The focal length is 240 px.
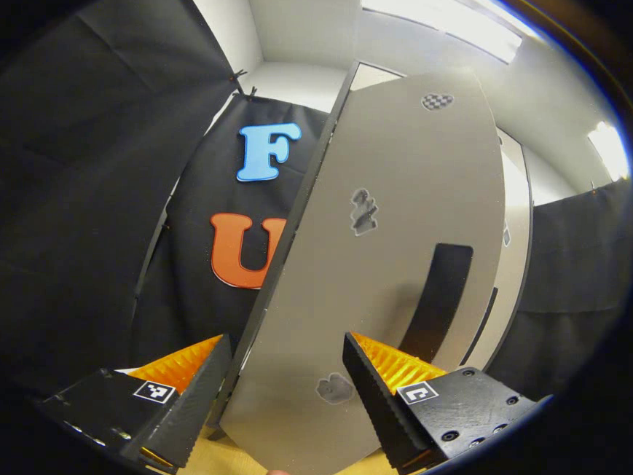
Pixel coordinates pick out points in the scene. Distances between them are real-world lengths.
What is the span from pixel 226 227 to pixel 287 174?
352 mm

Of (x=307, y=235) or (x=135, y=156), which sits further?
(x=135, y=156)

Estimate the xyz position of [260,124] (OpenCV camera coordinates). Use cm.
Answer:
(-25.8, -62.6, 98.5)

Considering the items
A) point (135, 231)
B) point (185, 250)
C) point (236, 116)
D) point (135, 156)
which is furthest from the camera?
point (236, 116)

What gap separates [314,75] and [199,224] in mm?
2088

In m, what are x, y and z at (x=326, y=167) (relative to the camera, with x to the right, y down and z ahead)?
(0.017, -0.117, 0.332)

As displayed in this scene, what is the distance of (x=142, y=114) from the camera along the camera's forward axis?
49.9 cm

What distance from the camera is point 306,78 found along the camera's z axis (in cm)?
178.8

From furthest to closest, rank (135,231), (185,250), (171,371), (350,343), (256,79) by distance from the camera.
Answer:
(256,79) > (185,250) > (135,231) > (350,343) > (171,371)

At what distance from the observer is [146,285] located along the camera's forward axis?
724mm

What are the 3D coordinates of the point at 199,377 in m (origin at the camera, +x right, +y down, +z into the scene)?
(-0.054, 0.079, 0.084)

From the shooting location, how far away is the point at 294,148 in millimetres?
963

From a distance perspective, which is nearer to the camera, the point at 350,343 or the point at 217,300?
the point at 350,343

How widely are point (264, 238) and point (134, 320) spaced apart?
2.285 feet

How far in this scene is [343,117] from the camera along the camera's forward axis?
351mm

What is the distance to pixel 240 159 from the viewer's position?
91.2 centimetres

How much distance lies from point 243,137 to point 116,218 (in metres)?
0.687

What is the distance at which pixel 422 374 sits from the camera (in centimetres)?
9.0

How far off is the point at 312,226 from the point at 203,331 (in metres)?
0.721

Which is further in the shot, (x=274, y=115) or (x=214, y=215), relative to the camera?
(x=274, y=115)

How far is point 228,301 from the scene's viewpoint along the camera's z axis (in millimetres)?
771

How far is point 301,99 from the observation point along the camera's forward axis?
1745 mm

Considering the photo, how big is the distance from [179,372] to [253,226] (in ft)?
2.619
